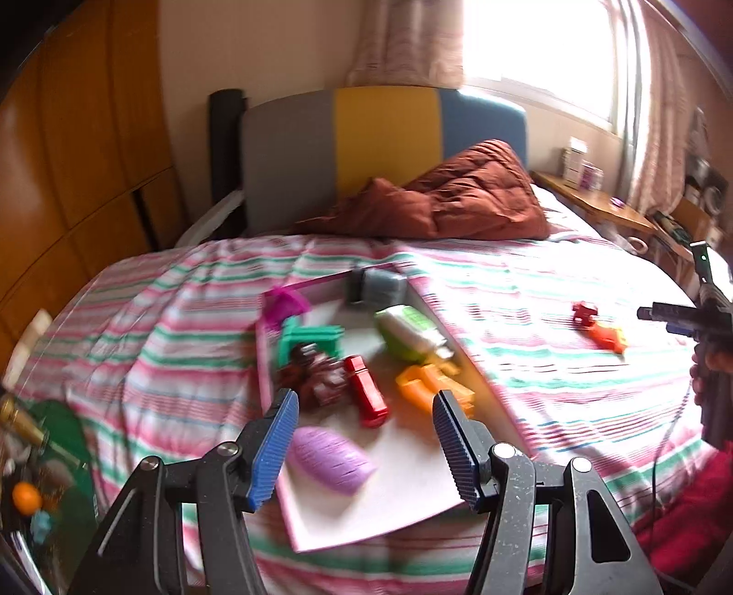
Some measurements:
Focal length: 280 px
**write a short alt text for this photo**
A gripper with blue finger pads reaches over a tray of colorful objects on a striped bed.

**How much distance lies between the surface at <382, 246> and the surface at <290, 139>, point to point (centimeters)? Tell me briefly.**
approx 71.6cm

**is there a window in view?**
Yes, there's a bright window at the top right.

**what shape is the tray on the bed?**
rectangular with rounded corners

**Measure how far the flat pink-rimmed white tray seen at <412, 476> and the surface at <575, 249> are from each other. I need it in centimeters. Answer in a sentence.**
I'd say 60.6cm.

